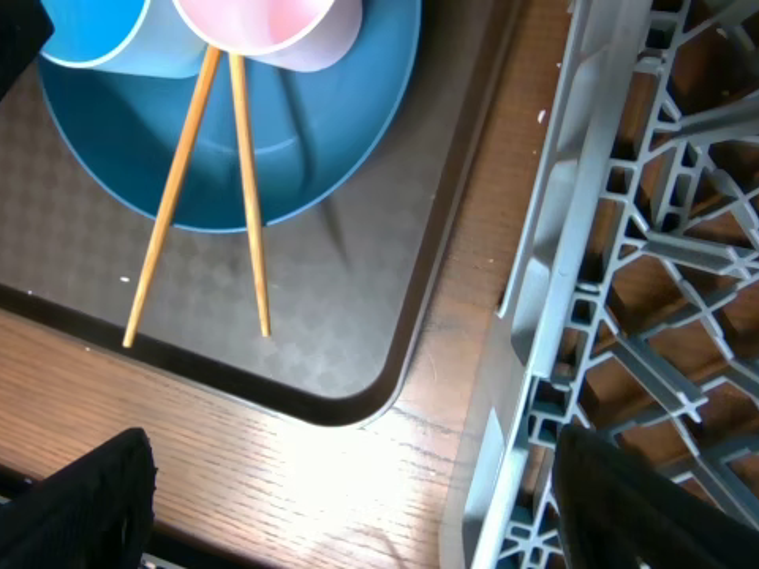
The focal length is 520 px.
the plate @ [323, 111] side relative to gripper (left/right) = Left.
Cam view up-or-down from the gripper's centerline for the light-blue cup = Up.
gripper-frame up/down to the plate = Up: 3.9 centimeters.
gripper approach distance the light-blue cup = 18.0 centimeters.
range to the dark brown serving tray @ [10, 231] from gripper tips = 34.5 centimeters.
the plate camera distance = 28.2 centimeters.
the light-blue cup lateral offset from the fingertips = Left: 8.9 centimeters.
